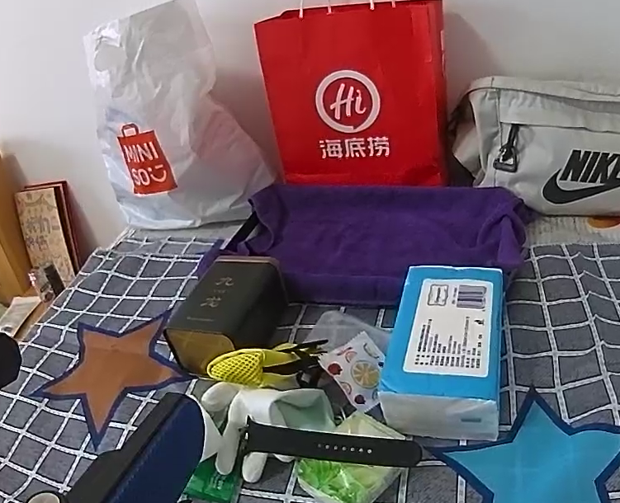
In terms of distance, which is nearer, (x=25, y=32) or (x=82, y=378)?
(x=82, y=378)

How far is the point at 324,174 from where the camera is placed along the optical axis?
0.70 metres

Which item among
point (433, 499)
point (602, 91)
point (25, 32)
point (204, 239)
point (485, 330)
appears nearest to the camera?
point (433, 499)

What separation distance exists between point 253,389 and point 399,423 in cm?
11.7

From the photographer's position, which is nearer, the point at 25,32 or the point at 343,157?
the point at 343,157

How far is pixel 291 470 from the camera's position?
374 mm

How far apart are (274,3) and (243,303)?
475 mm

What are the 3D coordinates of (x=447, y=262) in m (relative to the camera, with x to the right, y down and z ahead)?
(0.153, 0.013, 0.555)

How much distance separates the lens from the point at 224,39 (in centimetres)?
75.0

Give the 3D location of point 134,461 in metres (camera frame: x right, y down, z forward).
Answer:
(-0.035, 0.038, 0.086)

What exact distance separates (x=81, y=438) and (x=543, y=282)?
0.50m

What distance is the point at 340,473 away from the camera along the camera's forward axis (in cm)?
33.8

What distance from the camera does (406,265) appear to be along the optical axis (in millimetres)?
568

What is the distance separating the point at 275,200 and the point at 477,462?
1.524ft

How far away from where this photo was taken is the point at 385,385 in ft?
1.19

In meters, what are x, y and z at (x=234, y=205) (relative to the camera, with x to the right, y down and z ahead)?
(-0.107, -0.063, 0.711)

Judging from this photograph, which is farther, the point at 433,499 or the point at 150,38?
the point at 150,38

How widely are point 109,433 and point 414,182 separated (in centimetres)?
48.3

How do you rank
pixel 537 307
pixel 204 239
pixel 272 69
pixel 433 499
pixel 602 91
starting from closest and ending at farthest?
pixel 433 499, pixel 537 307, pixel 602 91, pixel 272 69, pixel 204 239

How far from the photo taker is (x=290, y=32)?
604 millimetres

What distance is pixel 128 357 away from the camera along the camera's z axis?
52.4cm

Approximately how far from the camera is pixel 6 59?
879 millimetres

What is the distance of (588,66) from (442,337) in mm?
504
